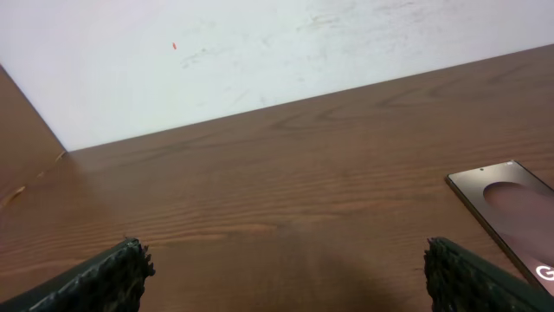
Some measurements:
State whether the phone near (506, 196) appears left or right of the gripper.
To grasp the phone near (506, 196), the jaws have to slide right.

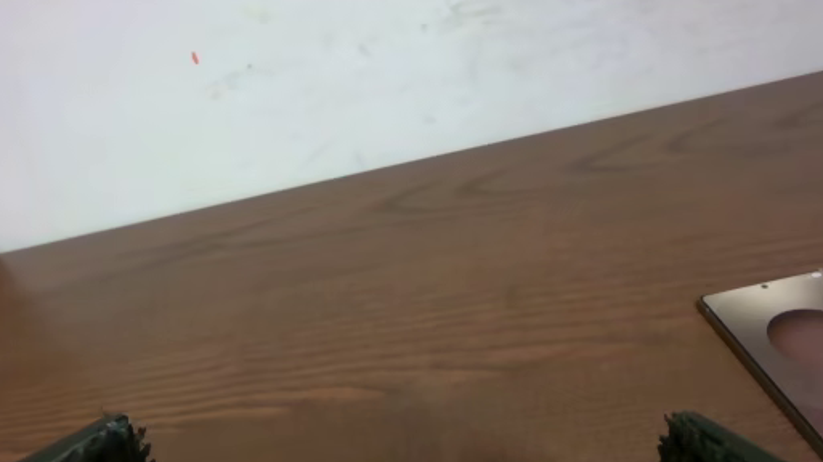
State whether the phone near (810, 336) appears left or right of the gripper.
To grasp the phone near (810, 336), the jaws have to slide right.

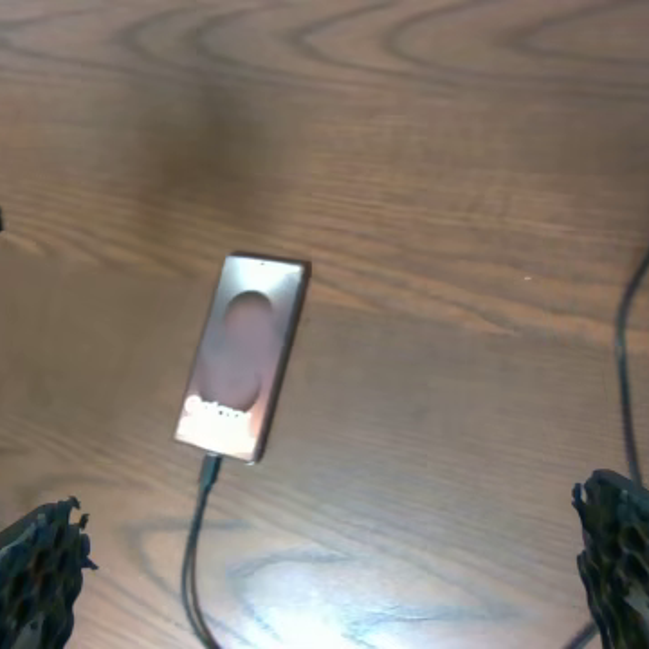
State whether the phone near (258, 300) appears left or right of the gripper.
To grasp the phone near (258, 300), the jaws have to slide left.

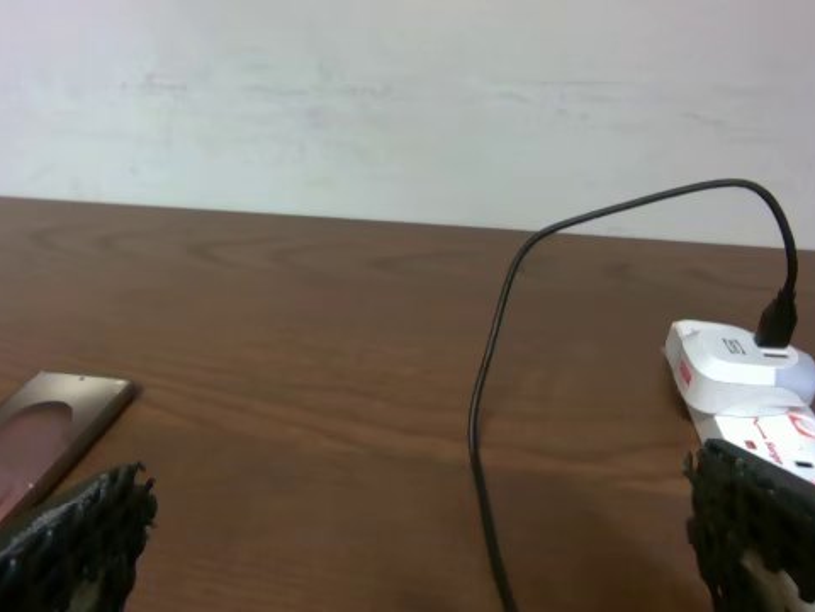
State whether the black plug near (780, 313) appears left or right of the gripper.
To grasp the black plug near (780, 313), the jaws have to slide right.

